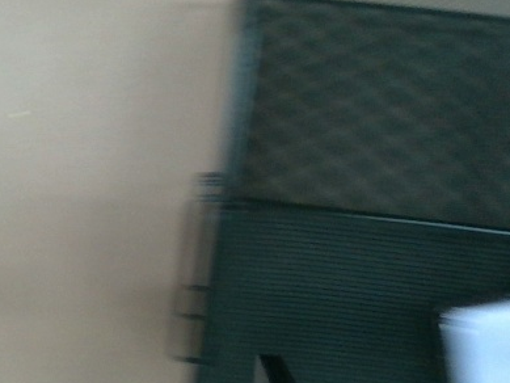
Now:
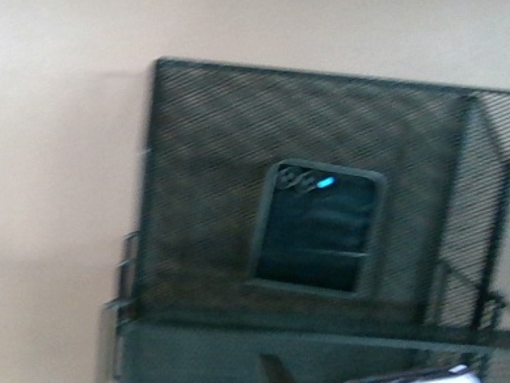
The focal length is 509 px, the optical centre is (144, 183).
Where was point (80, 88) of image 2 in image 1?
[159, 20]
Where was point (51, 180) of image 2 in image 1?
[124, 115]
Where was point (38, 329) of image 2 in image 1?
[100, 276]
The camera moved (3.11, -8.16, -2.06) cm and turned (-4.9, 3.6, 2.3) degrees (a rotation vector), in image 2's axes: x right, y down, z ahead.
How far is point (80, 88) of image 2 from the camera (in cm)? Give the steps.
Match in image 1: (159, 20)
Lens distortion: small
Without the rotation = (159, 20) rotated by (4.9, -3.6, -2.3) degrees = (119, -29)
Shift in y = -29 - 88 = -117 px
Pixels from centre = -29 - 183 = -212 px
Depth = (focal length * move down - pixels from centre * move ahead) / shift = (509 * (-8.16) - (-212) * (-2.06)) / (-117) = (-4153.44 - 436.72) / (-117) = -4590.16 / (-117) = 39.2 cm
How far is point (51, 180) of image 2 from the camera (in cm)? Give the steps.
Match in image 1: (124, 115)
Lens distortion: small
Without the rotation = (124, 115) rotated by (4.9, -3.6, -2.3) degrees = (88, 71)
Shift in y = 71 - 180 = -109 px
Pixels from centre = 71 - 183 = -112 px
Depth = (focal length * move down - pixels from centre * move ahead) / shift = (509 * (-8.16) - (-112) * (-2.06)) / (-109) = (-4153.44 - 230.72) / (-109) = -4384.16 / (-109) = 40.2 cm
